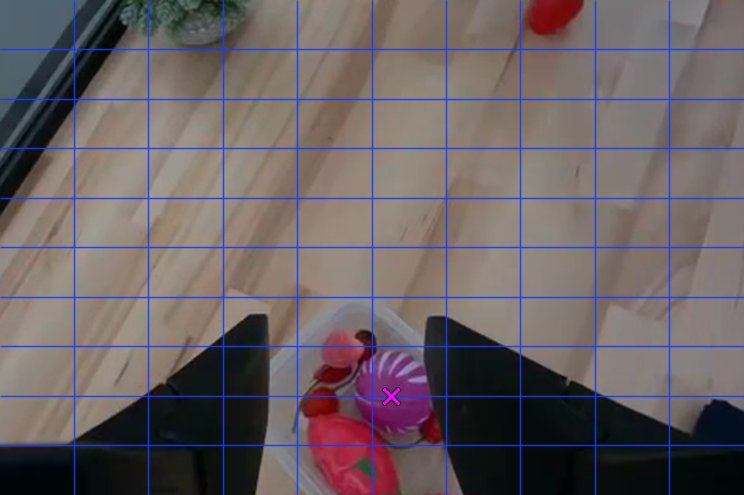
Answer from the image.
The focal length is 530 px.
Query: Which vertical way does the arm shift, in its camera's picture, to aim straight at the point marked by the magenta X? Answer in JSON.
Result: {"estimate": "down"}
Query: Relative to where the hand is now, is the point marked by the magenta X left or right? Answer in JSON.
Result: {"estimate": "right"}
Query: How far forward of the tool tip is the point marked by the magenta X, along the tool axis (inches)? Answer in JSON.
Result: {"estimate_in": 7.8}
